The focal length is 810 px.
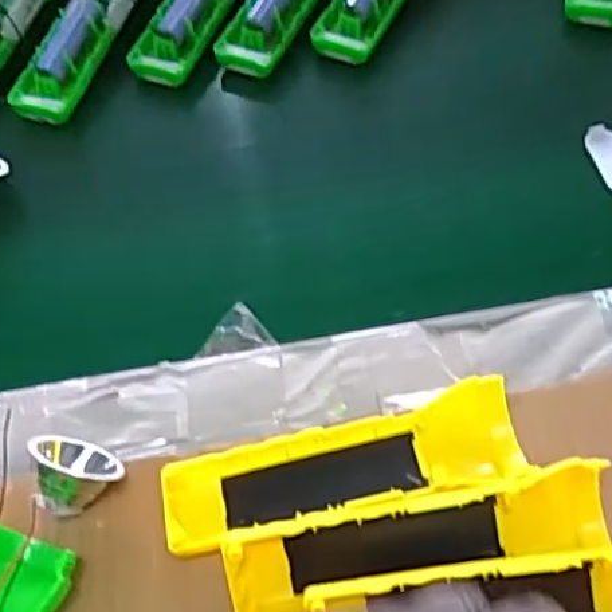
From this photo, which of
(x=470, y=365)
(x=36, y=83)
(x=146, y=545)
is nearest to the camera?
(x=146, y=545)

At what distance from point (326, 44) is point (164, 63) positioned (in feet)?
0.357

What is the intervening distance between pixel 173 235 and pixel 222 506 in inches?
10.34

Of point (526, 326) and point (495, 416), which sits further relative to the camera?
point (526, 326)

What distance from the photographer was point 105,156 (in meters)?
0.559

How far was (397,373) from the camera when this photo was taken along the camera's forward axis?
41.2 cm

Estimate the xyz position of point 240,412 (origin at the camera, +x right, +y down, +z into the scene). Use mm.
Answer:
(-33, 54, 408)

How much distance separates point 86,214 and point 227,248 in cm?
10.0

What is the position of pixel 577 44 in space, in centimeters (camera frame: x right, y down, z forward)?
(19.1, -18.3, 57.9)

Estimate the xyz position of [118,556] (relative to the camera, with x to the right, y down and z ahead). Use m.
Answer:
(-0.086, 0.115, 0.367)

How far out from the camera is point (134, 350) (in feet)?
1.941

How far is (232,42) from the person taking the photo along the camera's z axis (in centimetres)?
55.4

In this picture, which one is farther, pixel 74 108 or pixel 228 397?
pixel 74 108

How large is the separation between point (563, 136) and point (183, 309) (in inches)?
11.62

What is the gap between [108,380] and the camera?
0.423m

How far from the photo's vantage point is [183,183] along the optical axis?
0.574 m

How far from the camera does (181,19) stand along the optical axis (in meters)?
0.542

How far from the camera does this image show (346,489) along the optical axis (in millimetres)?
367

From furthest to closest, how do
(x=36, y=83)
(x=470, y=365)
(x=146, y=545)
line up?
1. (x=36, y=83)
2. (x=470, y=365)
3. (x=146, y=545)

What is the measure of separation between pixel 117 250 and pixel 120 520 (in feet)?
0.805

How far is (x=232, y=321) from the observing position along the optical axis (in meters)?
0.443

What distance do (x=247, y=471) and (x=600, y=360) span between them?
0.186 meters

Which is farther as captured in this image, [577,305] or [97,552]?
[577,305]
